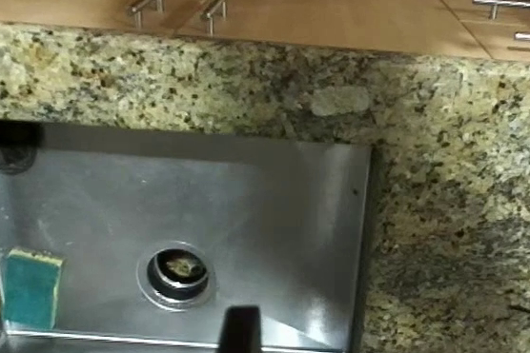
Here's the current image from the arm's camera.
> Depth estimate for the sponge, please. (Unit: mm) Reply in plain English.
I'd estimate 1006 mm.
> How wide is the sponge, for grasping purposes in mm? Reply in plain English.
I'd put it at 80 mm.
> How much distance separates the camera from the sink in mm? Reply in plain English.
945 mm, roughly.
